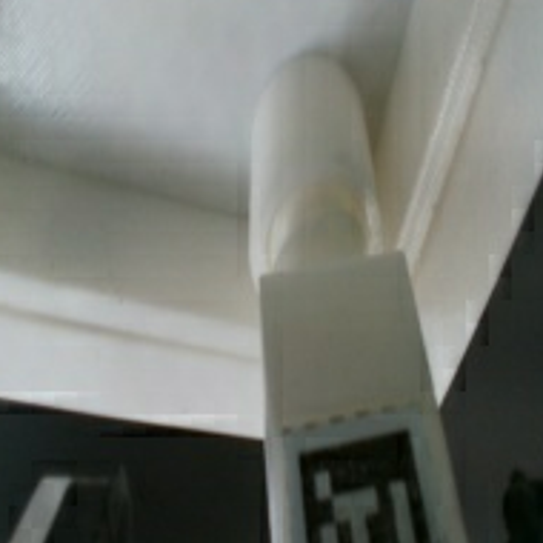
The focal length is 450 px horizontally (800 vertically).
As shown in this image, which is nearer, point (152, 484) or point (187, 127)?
point (187, 127)

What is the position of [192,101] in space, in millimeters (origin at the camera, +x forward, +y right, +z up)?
(124, -21, 26)

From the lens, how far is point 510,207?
0.344 feet

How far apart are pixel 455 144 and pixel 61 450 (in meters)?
0.166

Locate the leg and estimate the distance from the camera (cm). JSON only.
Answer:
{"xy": [350, 387], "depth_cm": 8.2}

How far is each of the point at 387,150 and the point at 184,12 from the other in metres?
0.056

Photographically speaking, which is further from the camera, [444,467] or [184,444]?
[184,444]

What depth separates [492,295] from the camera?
15.8 centimetres

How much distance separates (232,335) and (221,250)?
1.6 cm

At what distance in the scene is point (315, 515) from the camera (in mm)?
75

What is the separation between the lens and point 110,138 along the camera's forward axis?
12.8 centimetres

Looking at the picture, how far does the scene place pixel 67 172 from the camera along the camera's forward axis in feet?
0.435

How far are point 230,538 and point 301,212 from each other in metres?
0.144

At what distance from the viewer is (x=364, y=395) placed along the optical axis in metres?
0.082

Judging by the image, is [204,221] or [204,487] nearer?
[204,221]

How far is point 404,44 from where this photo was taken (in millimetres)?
116

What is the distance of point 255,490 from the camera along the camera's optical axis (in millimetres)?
203

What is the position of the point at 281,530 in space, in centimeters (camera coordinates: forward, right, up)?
(7.6, 0.2, -2.4)
